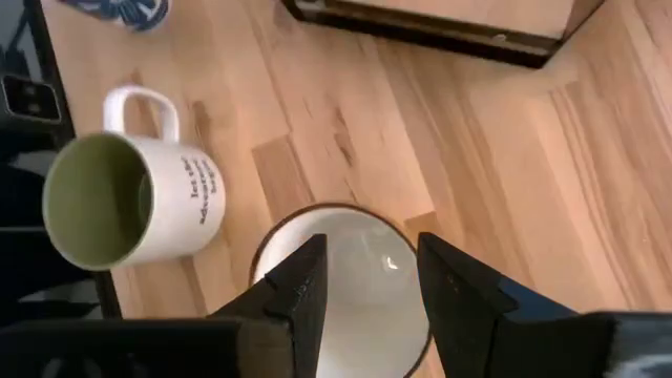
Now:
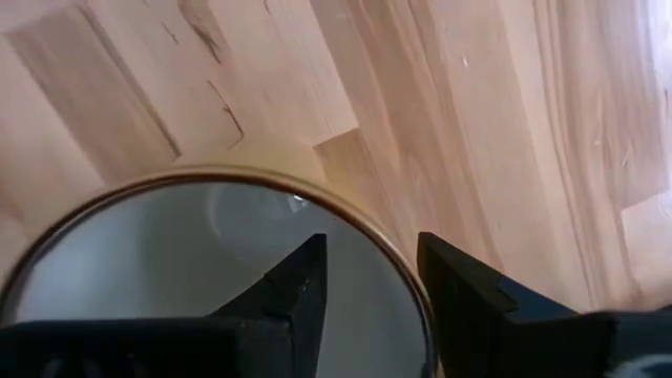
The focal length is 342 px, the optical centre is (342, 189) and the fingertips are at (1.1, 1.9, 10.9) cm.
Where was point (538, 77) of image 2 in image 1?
[576, 184]
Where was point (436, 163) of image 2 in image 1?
[491, 240]
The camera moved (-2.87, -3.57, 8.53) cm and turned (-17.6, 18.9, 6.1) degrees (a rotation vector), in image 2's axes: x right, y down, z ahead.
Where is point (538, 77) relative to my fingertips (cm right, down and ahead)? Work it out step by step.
Same point in image 1: (576, 184)
Lens distortion: small
Corrected for the turn = (576, 184) rotated by (17.6, -18.9, -6.1) degrees = (438, 66)
Parallax in x = 438 - 538 = -100 px
Pixels from centre = 438 - 342 = 96 px
Depth = (focal length * move right - pixels from centre * move ahead) / parallax = (342 * (-2.87) - 96 * 8.53) / (-100) = (-981.54 - 818.88) / (-100) = -1800.42 / (-100) = 18.0 cm
Right of the camera = (x - centre x) * depth / focal length = (538 - 342) * 18.0 / 342 = 10.3 cm
Down from the camera = (y - centre y) * depth / focal length = (77 - 189) * 18.0 / 342 = -5.9 cm
From the fingertips = (right, down, depth) - fingertips = (10.3, -5.9, 18.0) - (1.1, 1.9, 10.9) = (9.2, -7.8, 7.1) cm
If I closed now, would that point be between the fingertips? no
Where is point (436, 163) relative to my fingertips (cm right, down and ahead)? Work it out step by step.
Same point in image 1: (491, 240)
Lens distortion: small
Corrected for the turn = (491, 240) rotated by (17.6, -18.9, -6.1) degrees = (369, 124)
Parallax in x = 369 - 436 = -67 px
Pixels from centre = 369 - 342 = 27 px
Depth = (focal length * move right - pixels from centre * move ahead) / parallax = (342 * (-2.87) - 27 * 8.53) / (-67) = (-981.54 - 230.31) / (-67) = -1211.85 / (-67) = 18.1 cm
Right of the camera = (x - centre x) * depth / focal length = (436 - 342) * 18.1 / 342 = 5.0 cm
Down from the camera = (y - centre y) * depth / focal length = (163 - 189) * 18.1 / 342 = -1.4 cm
From the fingertips = (right, down, depth) - fingertips = (5.0, -1.4, 18.1) - (1.1, 1.9, 10.9) = (3.9, -3.3, 7.2) cm
If I closed now, would that point be between the fingertips? no
